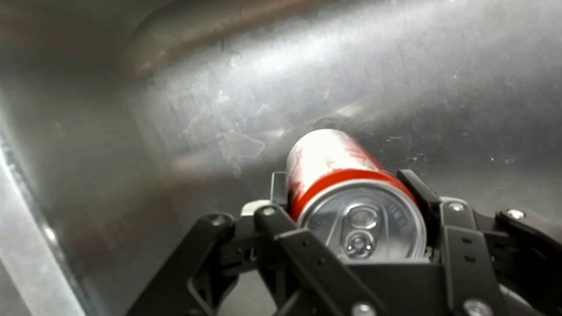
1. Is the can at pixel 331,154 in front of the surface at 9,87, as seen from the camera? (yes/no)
No
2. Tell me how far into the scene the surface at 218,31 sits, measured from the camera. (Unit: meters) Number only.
0.230
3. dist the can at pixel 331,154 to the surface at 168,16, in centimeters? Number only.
15.2
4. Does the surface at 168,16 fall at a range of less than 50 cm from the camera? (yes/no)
Yes
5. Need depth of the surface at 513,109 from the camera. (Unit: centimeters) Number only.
24.0
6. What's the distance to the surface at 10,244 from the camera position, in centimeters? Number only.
12.6
